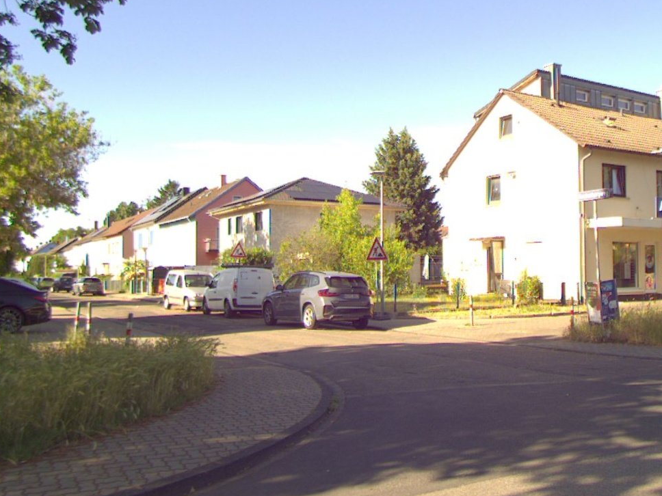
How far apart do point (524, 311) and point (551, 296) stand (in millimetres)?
6015

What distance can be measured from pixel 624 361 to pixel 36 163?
1185 inches

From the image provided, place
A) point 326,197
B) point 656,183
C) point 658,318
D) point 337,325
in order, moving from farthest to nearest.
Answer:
point 326,197, point 656,183, point 337,325, point 658,318

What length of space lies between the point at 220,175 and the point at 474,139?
114 ft

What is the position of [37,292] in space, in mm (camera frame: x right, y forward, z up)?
(-7569, 18245, -1109)

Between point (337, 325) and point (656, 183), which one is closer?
point (337, 325)

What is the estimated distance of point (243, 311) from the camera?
25.5 m

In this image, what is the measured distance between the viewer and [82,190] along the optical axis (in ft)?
131

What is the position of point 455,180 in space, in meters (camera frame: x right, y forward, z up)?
(6.16, 32.47, 3.17)

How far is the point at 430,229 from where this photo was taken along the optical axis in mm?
67392

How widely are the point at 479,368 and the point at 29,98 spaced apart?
36.1m

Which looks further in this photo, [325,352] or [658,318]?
[658,318]

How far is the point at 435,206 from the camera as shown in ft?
216

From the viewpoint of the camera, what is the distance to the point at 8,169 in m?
33.8

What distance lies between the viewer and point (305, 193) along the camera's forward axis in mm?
43800

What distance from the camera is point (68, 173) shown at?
39421 millimetres

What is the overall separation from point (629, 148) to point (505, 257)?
6823 millimetres

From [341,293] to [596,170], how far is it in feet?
45.7

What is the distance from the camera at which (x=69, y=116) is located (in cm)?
3773

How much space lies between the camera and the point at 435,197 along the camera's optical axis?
211 feet

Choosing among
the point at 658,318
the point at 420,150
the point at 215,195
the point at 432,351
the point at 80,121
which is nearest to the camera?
the point at 432,351

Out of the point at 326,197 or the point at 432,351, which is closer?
the point at 432,351

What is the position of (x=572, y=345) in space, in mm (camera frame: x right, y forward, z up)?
(4792, 12985, -1861)
